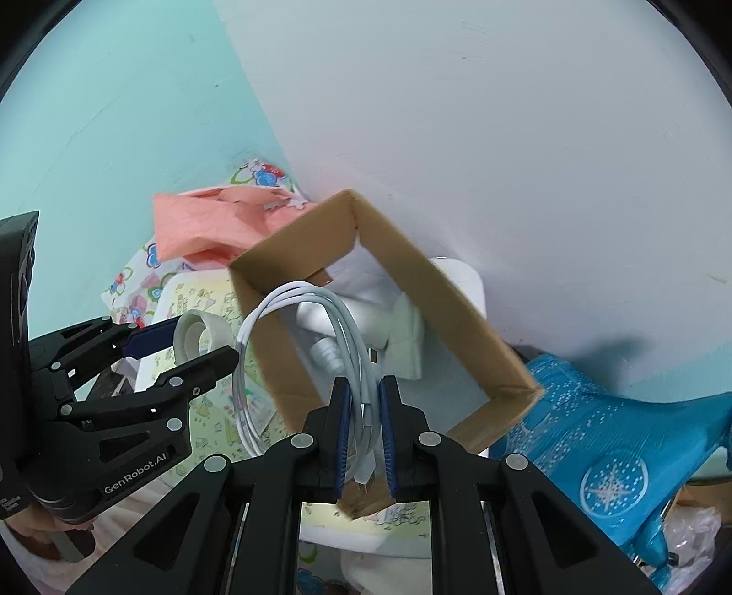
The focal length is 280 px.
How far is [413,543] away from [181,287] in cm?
53.8

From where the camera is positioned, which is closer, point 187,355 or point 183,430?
point 183,430

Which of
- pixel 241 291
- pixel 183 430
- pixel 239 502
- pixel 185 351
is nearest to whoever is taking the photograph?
pixel 239 502

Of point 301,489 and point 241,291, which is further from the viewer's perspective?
point 241,291

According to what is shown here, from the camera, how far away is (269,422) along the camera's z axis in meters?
0.32

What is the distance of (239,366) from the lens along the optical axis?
0.14 m

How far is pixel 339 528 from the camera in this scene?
26.4 centimetres

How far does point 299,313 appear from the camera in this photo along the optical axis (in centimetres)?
29.1

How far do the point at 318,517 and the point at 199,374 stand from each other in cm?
25.6

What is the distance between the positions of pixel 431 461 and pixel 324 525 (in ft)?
0.94

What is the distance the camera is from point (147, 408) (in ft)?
0.30

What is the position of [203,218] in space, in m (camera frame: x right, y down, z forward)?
(-0.241, -0.150, 0.352)

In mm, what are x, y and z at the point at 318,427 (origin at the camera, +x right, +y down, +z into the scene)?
(-15, 35, 85)

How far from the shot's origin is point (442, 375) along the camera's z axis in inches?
10.44

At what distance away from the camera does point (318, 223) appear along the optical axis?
0.25 meters

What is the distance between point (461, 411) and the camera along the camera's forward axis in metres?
0.24

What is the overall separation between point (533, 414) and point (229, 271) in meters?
0.34
